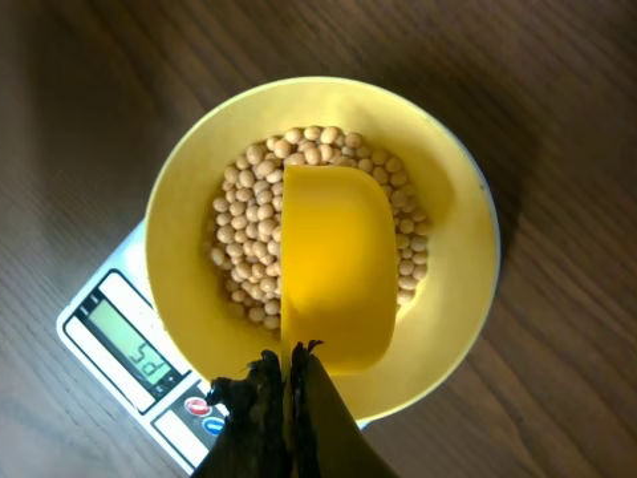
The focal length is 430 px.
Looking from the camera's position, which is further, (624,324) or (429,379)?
(624,324)

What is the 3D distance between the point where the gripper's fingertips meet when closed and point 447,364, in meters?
0.074

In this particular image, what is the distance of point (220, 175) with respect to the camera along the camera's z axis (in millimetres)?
167

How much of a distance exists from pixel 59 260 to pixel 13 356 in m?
0.071

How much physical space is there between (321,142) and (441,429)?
169 millimetres

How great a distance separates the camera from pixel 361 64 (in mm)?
214

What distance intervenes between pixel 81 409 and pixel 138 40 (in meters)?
0.217

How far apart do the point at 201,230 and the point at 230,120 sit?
0.157ft

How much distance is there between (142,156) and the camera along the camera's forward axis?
224mm

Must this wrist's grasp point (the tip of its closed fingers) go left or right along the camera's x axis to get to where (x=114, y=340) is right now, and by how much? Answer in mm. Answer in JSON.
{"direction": "left", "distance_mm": 100}

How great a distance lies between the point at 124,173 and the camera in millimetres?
226

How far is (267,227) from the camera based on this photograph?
17.4cm

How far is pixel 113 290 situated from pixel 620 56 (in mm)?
269

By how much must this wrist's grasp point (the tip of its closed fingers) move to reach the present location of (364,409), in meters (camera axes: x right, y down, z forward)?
(0.026, 0.024, 0.056)

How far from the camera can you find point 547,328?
230 millimetres

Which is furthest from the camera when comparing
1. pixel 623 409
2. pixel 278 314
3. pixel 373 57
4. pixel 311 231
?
pixel 623 409

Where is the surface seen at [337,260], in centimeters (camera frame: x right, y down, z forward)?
(0.5, 0.6, 11.7)

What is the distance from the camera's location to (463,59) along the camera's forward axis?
21.3 cm

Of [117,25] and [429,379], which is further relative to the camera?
[117,25]

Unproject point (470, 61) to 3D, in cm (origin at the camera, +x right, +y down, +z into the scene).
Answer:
(7.2, -8.5, 21.3)

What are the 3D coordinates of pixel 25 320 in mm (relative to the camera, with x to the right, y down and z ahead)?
(-177, 49, 242)

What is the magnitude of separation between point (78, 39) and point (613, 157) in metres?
0.275

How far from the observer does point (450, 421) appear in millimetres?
240

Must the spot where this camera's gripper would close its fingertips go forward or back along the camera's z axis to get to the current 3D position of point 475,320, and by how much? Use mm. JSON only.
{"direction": "forward", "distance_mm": 51}

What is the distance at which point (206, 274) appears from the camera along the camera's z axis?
175 millimetres

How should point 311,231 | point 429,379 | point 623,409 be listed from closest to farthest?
point 311,231
point 429,379
point 623,409

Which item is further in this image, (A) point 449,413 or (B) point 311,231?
(A) point 449,413
